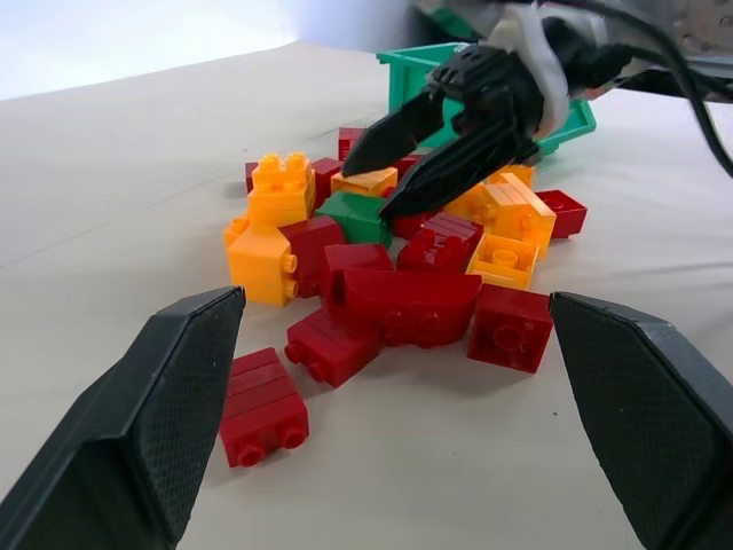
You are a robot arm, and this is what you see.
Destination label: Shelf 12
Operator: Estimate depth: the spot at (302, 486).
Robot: 14.2 cm.
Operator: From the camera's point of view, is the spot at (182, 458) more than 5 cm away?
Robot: Yes.
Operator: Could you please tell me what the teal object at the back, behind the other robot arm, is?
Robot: It is a plastic bin or basket.
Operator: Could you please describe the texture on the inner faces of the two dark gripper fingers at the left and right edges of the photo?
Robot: The inner faces have a fine, grid-like texture.
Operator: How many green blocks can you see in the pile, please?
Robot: Just one.
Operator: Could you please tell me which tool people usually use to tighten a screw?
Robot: A screwdriver
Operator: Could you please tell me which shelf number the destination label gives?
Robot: Shelf 12
